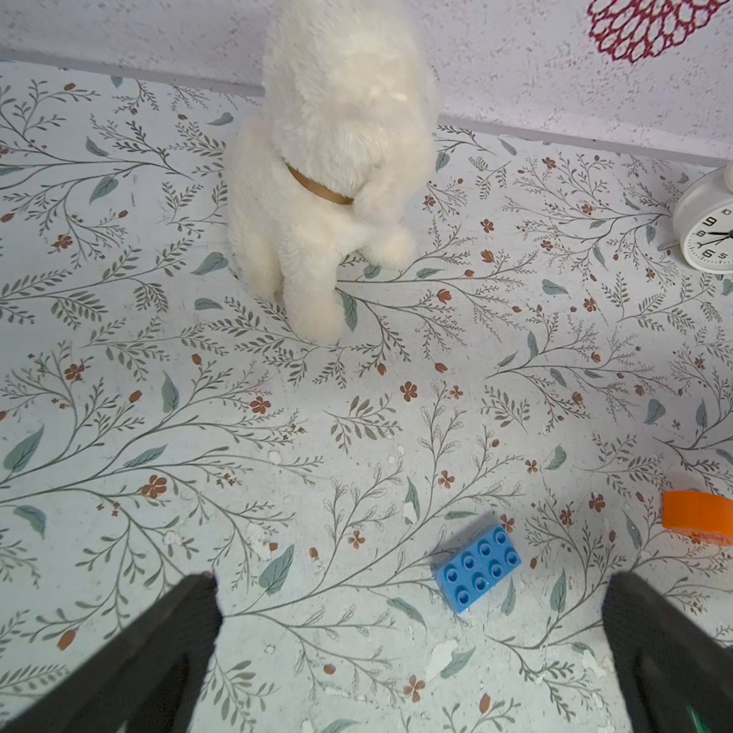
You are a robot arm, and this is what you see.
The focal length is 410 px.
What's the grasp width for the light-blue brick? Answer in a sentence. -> To grasp the light-blue brick, the gripper must open about 1.4 inches.
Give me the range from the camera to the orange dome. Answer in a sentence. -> The camera is separated from the orange dome by 14.4 inches.
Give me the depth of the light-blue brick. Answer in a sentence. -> The depth of the light-blue brick is 12.5 inches.
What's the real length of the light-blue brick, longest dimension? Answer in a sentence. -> In the real world, the longest dimension of the light-blue brick is about 2.6 inches.
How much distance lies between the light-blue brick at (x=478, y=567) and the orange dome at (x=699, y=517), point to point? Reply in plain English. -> Straight-line distance, the light-blue brick to the orange dome: 8.4 inches.
